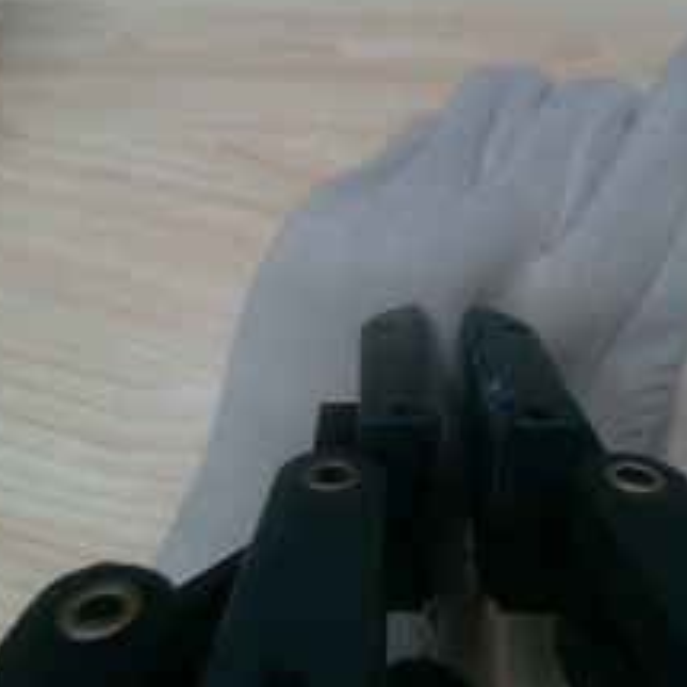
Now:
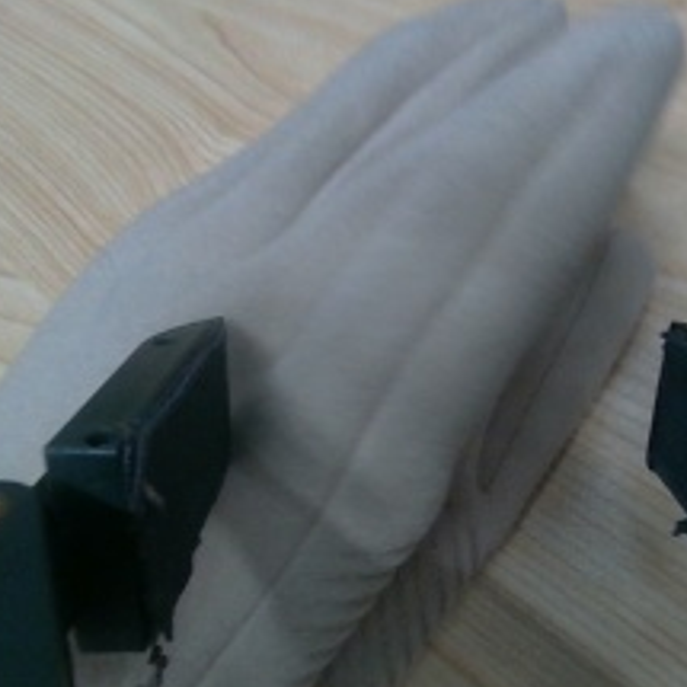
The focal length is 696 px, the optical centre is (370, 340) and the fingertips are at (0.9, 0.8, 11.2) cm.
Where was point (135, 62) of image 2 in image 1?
[180, 194]
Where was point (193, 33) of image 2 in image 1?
[218, 159]
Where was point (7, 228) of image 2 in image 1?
[142, 352]
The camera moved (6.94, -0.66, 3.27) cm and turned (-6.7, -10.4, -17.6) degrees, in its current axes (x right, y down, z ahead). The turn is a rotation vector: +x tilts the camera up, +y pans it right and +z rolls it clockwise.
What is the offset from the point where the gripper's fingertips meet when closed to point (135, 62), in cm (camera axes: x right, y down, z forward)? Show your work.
Same point in image 1: (180, 194)
Lens distortion: small
With the camera's turn undone = (180, 194) rotated by (6.7, 10.4, 17.6) degrees = (370, 80)
Disparity in x = 370 − 135 = 235 px
Pixels from centre = 370 − 370 = 0 px
Depth = (focal length × move right − pixels from centre × move ahead) ÷ disparity = (696 × 6.94 − 0 × 3.27) ÷ 235 = (4830.24 − 0) ÷ 235 = 4830.24 ÷ 235 = 20.6 cm
Right of the camera = (x − centre x) × depth ÷ focal length = (135 − 370) × 20.6 ÷ 696 = -7.0 cm
Down from the camera = (y − centre y) × depth ÷ focal length = (62 − 340) × 20.6 ÷ 696 = -8.2 cm
From the fingertips = (right, down, depth) − fingertips = (-7.0, -8.2, 20.6) − (0.9, 0.8, 11.2) = (-7.9, -9.0, 9.4) cm
Would the fingertips close on that exact spot? no
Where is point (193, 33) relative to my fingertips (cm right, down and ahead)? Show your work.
Same point in image 1: (218, 159)
Lens distortion: small
With the camera's turn undone = (218, 159) rotated by (6.7, 10.4, 17.6) degrees = (417, 54)
Disparity in x = 417 − 193 = 224 px
Pixels from centre = 417 − 370 = 47 px
Depth = (focal length × move right − pixels from centre × move ahead) ÷ disparity = (696 × 6.94 − 47 × 3.27) ÷ 224 = (4830.24 − 153.69) ÷ 224 = 4676.55 ÷ 224 = 20.9 cm
Right of the camera = (x − centre x) × depth ÷ focal length = (193 − 370) × 20.9 ÷ 696 = -5.3 cm
Down from the camera = (y − centre y) × depth ÷ focal length = (33 − 340) × 20.9 ÷ 696 = -9.2 cm
From the fingertips = (right, down, depth) − fingertips = (-5.3, -9.2, 20.9) − (0.9, 0.8, 11.2) = (-6.2, -10.0, 9.7) cm
Would the fingertips close on that exact spot? no
